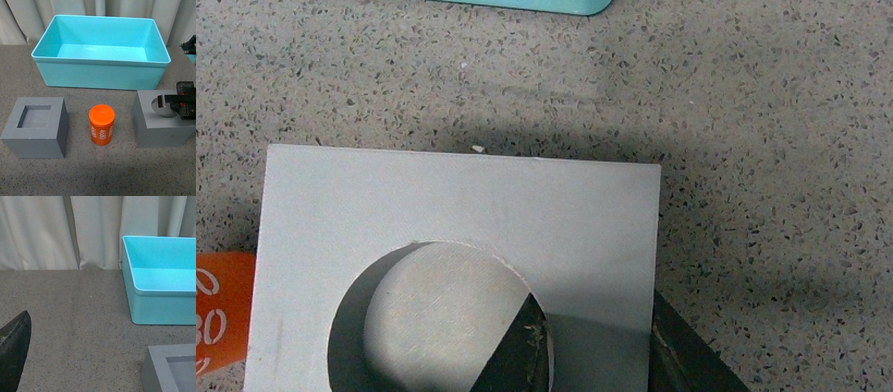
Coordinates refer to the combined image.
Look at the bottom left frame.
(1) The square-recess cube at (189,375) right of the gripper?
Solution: Yes.
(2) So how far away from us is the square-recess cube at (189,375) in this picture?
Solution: The estimated depth of the square-recess cube at (189,375) from the camera is 28.9 cm.
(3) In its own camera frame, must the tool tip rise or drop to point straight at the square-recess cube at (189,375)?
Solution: In the camera picture, the jaws need to travel toward the square-recess cube at (189,375) by going down.
